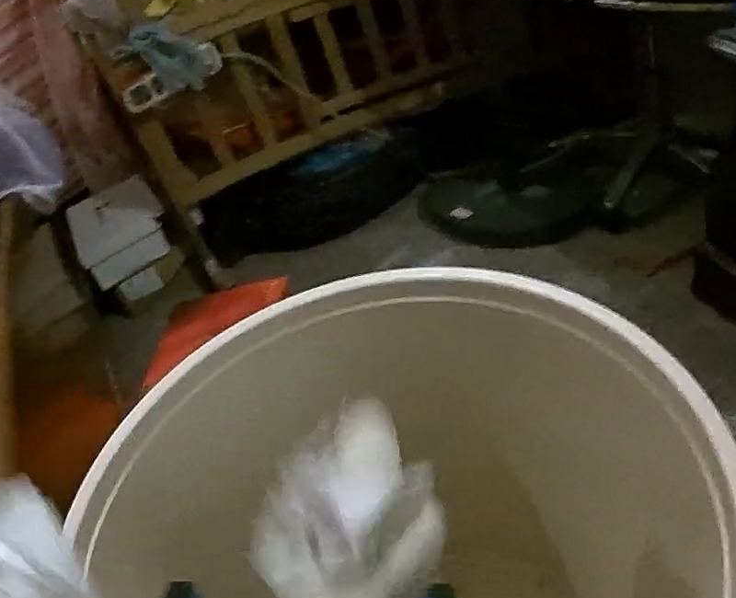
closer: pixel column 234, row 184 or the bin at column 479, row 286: bin at column 479, row 286
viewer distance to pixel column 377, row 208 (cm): 122.0
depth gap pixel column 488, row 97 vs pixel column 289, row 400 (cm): 93.1
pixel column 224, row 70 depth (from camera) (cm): 96.5
